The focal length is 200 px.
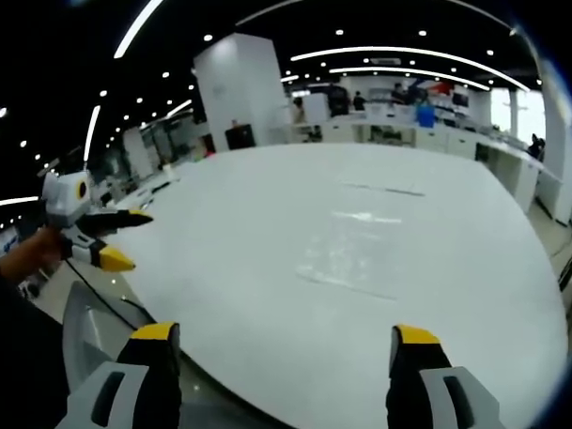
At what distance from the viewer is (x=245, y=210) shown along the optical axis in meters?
0.550

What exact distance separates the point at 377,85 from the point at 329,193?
6191 millimetres

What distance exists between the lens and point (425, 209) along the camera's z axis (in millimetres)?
415

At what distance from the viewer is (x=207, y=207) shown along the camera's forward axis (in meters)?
0.621

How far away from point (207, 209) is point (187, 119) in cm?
527.1

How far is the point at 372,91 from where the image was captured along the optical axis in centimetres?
473.8

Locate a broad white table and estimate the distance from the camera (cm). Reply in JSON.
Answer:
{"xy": [264, 299], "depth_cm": 28.6}

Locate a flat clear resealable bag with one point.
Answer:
(358, 244)

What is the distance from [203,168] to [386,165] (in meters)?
1.034

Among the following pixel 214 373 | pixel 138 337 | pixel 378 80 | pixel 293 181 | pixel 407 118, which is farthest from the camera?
pixel 378 80

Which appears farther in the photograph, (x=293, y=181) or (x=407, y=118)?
(x=407, y=118)

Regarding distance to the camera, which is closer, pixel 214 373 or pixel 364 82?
pixel 214 373

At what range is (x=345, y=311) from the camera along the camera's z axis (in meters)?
0.245

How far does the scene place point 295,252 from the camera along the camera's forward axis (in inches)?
14.64

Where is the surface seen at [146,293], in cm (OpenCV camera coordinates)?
(-29.7, 16.2, 31.8)

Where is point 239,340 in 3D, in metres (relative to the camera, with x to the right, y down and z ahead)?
(-0.065, 0.173, 0.228)

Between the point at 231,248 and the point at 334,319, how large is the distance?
265 mm

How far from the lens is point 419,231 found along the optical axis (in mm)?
352

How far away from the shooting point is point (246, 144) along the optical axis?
2482 mm
